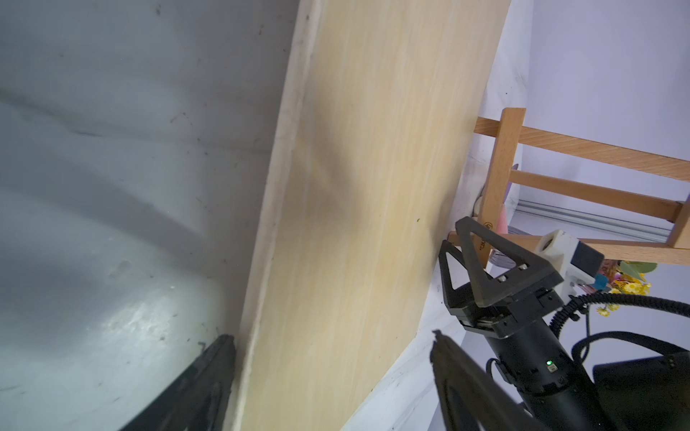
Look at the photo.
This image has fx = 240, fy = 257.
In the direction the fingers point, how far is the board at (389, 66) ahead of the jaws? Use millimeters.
69 millimeters
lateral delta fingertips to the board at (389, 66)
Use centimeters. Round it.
2 centimeters to the right
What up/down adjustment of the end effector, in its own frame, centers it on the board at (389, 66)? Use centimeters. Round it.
9 centimeters up
